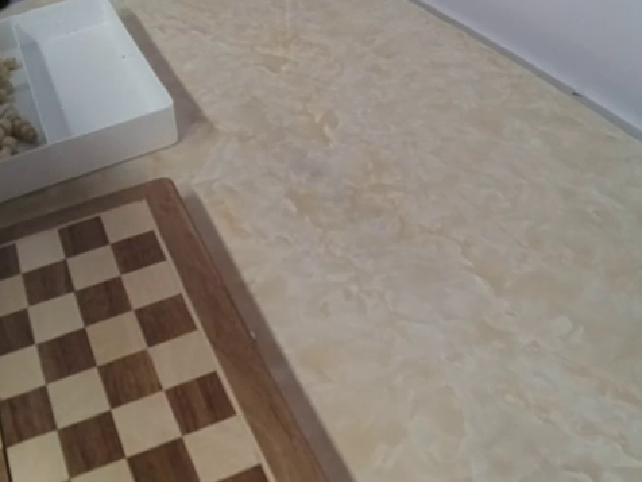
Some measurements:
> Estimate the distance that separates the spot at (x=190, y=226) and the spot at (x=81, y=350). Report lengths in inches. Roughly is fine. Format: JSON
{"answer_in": 4}
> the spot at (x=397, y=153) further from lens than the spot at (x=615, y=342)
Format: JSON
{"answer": true}
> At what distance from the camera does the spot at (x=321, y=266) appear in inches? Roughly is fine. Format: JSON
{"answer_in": 18}
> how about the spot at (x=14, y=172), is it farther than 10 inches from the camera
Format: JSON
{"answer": true}
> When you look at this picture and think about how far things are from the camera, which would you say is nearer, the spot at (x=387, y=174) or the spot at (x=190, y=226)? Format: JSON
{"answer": "spot at (x=190, y=226)"}
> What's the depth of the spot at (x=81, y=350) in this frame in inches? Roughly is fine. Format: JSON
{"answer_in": 15}
